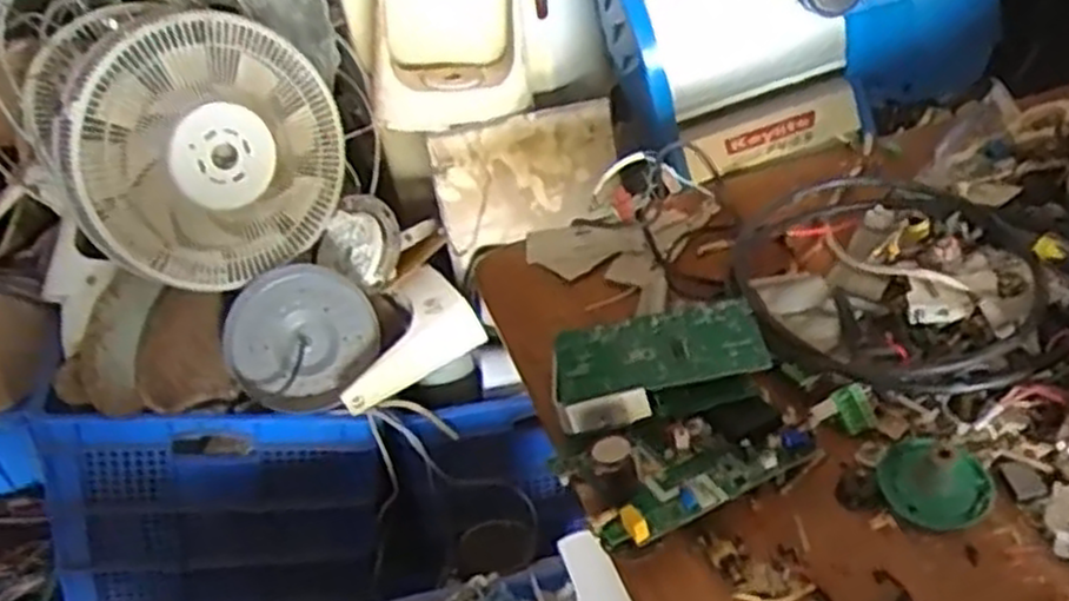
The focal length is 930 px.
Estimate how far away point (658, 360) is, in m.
0.656
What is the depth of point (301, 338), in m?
1.198
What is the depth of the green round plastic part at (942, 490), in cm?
58.7
